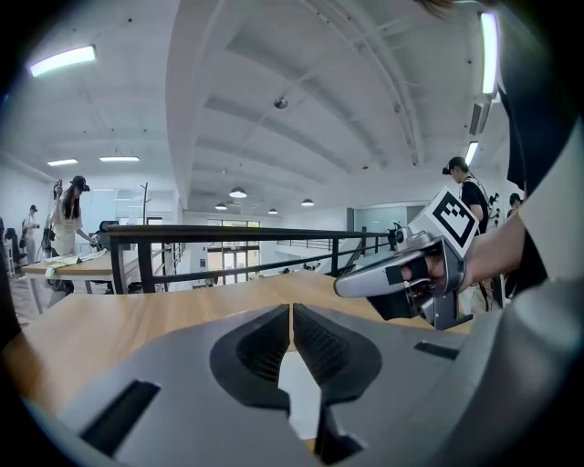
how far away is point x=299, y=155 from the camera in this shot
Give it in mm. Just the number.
4460
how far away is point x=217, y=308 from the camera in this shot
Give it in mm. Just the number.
372
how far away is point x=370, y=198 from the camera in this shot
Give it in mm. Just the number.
5179
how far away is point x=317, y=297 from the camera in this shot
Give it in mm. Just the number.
488
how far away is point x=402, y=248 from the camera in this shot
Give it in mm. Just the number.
168
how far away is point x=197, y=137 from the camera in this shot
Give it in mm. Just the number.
3038
